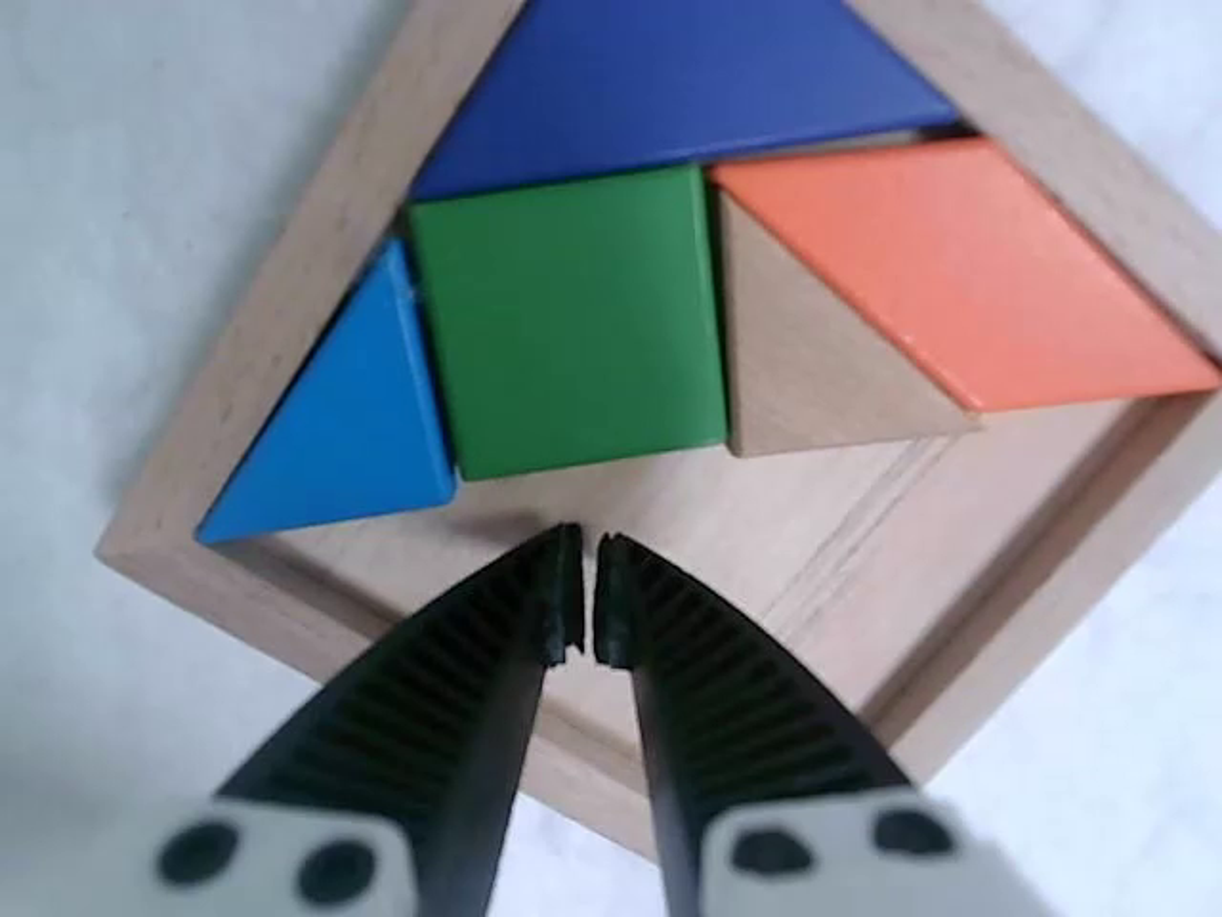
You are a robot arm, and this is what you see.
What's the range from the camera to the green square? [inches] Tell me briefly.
I'd estimate 4.4 inches.
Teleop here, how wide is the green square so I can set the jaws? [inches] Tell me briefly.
About 1.4 inches across.
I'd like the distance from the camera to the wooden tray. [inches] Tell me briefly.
It's 5.2 inches away.
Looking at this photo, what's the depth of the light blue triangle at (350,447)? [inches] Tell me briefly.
Depth: 4.5 inches.
